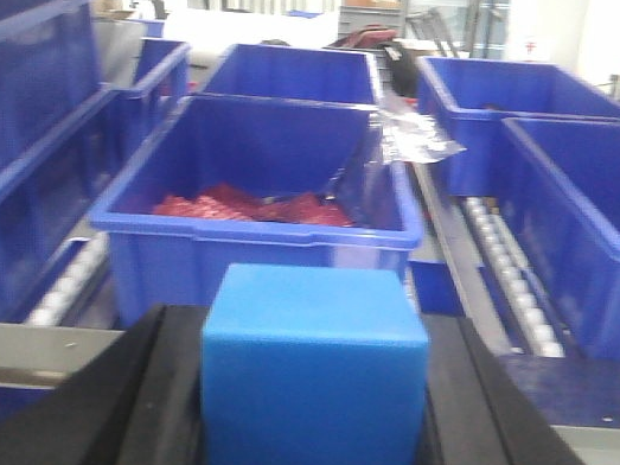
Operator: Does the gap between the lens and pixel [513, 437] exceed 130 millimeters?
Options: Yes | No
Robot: No
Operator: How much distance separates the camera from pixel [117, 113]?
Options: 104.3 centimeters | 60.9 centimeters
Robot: 104.3 centimeters
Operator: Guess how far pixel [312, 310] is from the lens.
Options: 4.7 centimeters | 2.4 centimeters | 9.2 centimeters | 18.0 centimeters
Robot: 9.2 centimeters
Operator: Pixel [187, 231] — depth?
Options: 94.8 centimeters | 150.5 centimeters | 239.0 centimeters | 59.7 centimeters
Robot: 59.7 centimeters
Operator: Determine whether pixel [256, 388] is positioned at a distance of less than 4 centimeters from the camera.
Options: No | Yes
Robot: No
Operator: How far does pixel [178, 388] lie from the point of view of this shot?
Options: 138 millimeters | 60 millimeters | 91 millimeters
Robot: 91 millimeters
